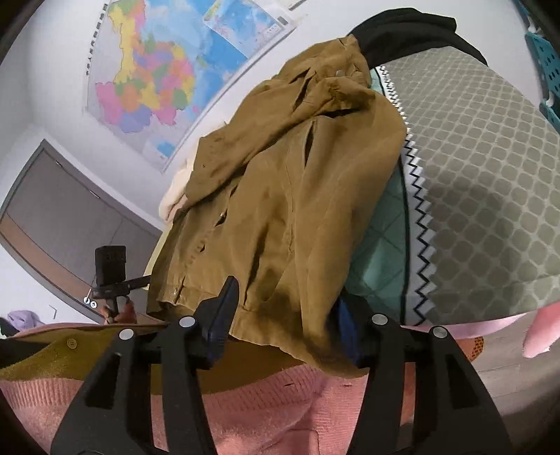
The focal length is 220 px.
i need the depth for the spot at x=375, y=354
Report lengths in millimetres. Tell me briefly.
It's about 60 mm away.

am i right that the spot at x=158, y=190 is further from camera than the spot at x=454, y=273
yes

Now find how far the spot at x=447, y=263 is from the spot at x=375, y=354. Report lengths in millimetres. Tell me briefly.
It comes to 66 mm.

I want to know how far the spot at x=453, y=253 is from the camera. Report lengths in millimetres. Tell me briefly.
87 mm from the camera.

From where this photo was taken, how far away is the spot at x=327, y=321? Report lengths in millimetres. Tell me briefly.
Depth: 93 mm.

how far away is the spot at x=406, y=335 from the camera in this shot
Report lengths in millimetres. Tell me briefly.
Close to 68 mm.

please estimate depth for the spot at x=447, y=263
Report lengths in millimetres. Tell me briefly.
About 88 mm.

